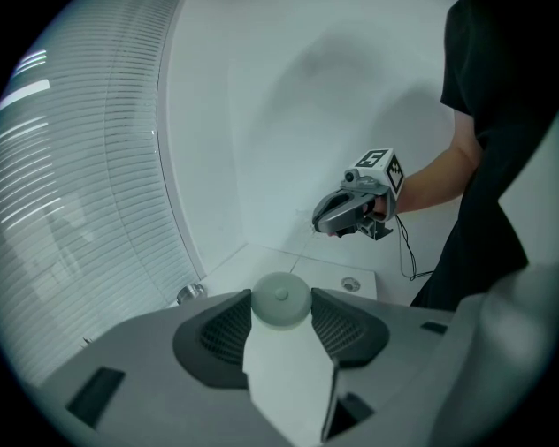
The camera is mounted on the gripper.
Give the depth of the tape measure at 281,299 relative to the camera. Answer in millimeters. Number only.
94
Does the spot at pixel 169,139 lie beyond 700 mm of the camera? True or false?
false
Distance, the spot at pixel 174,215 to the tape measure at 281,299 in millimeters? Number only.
438
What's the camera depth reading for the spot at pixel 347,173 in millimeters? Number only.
234
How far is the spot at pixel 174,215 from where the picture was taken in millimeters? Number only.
361
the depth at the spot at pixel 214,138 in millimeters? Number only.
433
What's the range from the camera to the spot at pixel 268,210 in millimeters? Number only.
570
